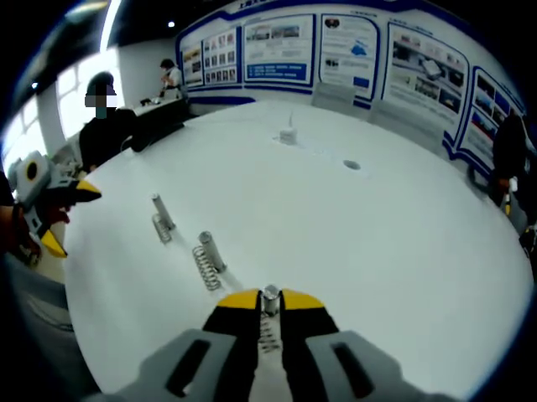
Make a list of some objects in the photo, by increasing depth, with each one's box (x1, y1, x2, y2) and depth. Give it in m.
metal coil spring: [258, 312, 281, 353]; 0.125 m
metal coil spring: [192, 245, 222, 291]; 0.177 m
white plastic device: [279, 113, 298, 146]; 0.397 m
grey chair: [311, 82, 356, 116]; 1.520 m

